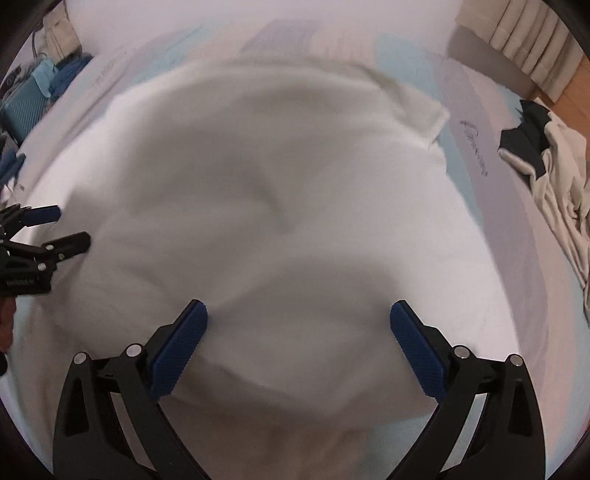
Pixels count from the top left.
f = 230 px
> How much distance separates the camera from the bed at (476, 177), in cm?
26.0 centimetres
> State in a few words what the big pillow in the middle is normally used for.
Resting the head while sleeping
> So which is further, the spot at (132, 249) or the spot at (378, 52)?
the spot at (378, 52)
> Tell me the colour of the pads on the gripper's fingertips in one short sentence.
The fingertip pads are dark blue.
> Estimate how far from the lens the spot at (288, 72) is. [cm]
22.8 centimetres
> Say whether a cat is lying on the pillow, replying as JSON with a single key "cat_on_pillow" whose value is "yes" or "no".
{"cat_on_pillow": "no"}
